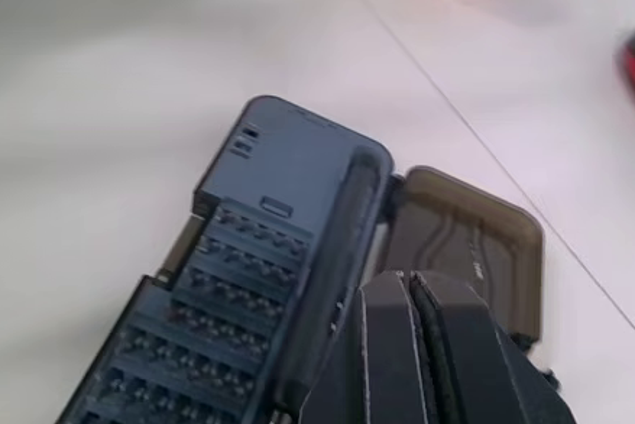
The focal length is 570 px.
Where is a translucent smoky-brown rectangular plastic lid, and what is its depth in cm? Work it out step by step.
Position in the image: (457, 230)
Edges: (395, 215), (539, 282)
Span in pixels = √((539 - 395)² + (282 - 215)²) = 159 px
True span ≈ 8.4 cm
Depth = focal length · true span / span in pixels = 570 · 8.4 / 159 = 30.1 cm
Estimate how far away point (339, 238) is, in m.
0.25
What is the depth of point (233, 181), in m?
0.25
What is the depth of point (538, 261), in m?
0.30
